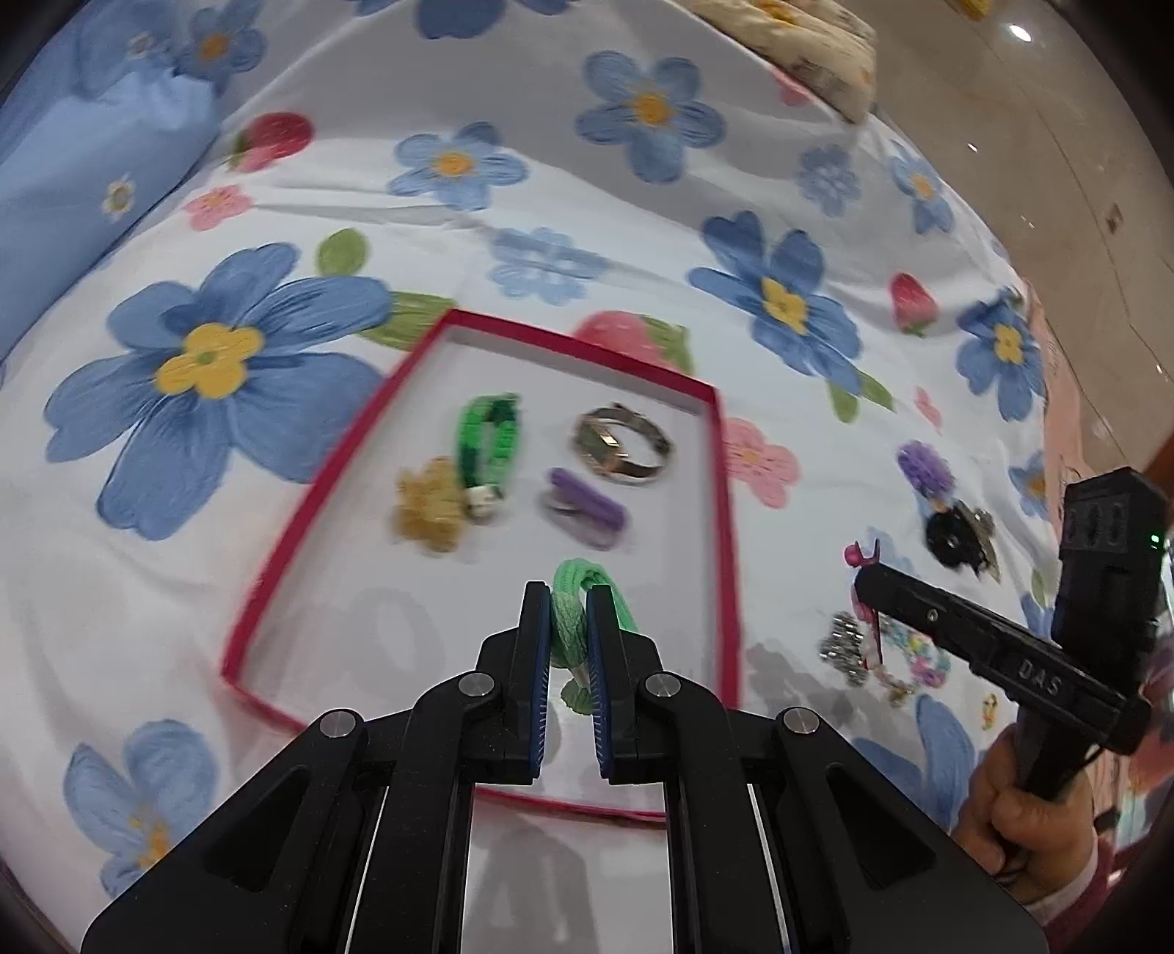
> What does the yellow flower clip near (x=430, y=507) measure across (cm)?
About 3.4 centimeters.
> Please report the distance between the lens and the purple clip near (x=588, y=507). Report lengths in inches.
About 9.2 inches from the camera.
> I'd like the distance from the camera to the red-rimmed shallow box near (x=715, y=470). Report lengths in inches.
Approximately 11.0 inches.
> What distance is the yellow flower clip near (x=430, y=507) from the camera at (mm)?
That's 205 millimeters.
